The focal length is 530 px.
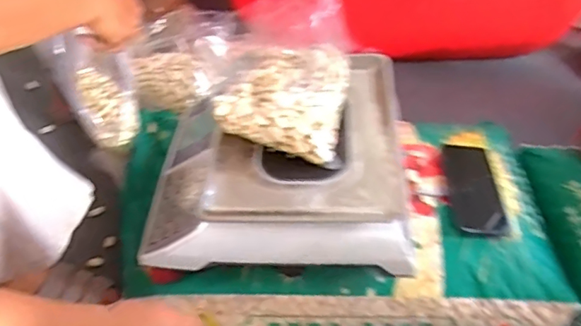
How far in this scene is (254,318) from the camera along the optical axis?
0.717 meters

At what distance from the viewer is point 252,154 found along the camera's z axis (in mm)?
716

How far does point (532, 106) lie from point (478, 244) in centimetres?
73.6

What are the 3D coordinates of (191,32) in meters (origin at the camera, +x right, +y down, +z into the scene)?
(-0.190, -0.250, 1.018)

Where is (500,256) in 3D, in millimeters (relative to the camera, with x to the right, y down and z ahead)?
(283, 127, 718)

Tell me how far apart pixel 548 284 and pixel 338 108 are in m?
0.374

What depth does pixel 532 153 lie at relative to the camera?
0.924m

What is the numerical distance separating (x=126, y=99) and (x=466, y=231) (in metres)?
0.541

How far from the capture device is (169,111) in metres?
0.984

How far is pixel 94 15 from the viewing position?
621mm

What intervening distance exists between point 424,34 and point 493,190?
50.3 centimetres

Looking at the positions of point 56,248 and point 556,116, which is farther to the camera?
point 556,116

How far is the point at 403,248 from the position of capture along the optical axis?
0.639 metres

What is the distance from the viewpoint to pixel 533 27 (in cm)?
122.5

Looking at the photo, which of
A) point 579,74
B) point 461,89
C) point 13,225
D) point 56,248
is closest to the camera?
point 13,225

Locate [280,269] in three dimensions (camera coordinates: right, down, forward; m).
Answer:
(-0.013, 0.142, 0.706)

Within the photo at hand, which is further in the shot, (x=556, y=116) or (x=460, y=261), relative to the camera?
(x=556, y=116)

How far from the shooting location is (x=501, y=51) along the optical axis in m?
1.289

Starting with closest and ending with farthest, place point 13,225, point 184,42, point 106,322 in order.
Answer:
1. point 106,322
2. point 13,225
3. point 184,42

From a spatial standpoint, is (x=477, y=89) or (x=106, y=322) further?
(x=477, y=89)

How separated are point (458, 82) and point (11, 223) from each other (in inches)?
45.76

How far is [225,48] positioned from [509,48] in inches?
27.39

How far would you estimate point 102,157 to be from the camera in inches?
42.30
